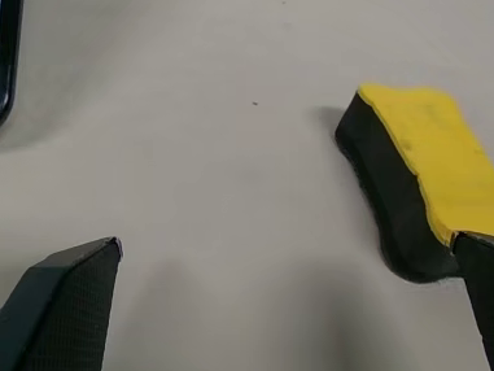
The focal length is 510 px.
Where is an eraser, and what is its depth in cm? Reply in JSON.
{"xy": [433, 171], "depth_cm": 13.9}
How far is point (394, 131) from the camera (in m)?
0.149
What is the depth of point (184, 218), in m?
0.138
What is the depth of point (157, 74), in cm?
17.5
